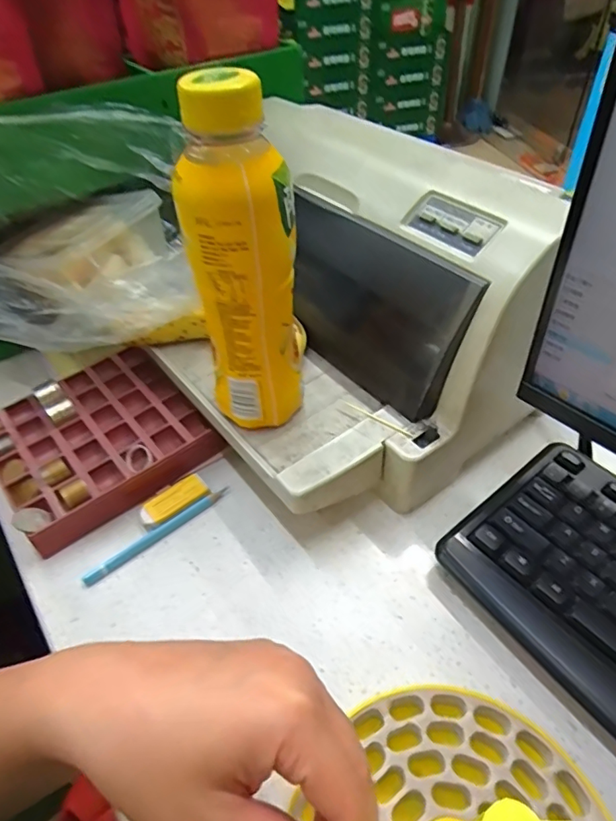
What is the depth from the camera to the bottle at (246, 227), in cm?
32.4
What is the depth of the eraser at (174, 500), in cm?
40.1
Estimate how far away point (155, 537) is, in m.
0.379
